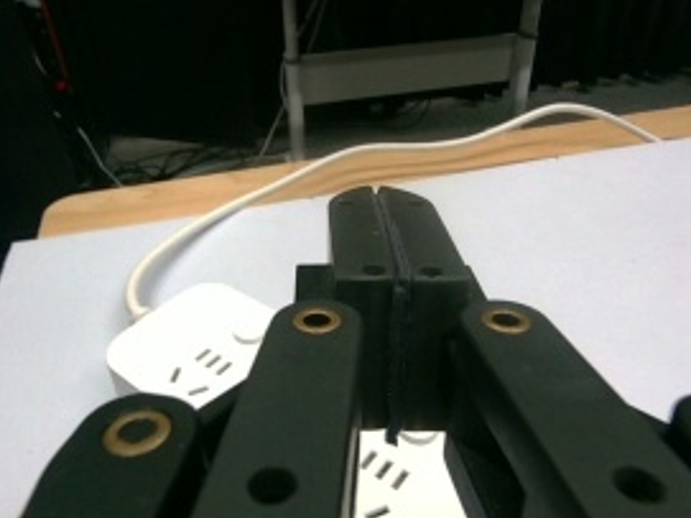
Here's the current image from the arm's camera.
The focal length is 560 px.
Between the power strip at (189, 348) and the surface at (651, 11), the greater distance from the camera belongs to the surface at (651, 11).
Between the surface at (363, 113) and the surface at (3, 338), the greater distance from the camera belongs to the surface at (363, 113).
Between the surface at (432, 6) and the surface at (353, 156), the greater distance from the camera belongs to the surface at (432, 6).
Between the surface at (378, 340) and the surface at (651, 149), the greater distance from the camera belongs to the surface at (651, 149).
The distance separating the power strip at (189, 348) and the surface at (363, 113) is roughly 81.9 inches.
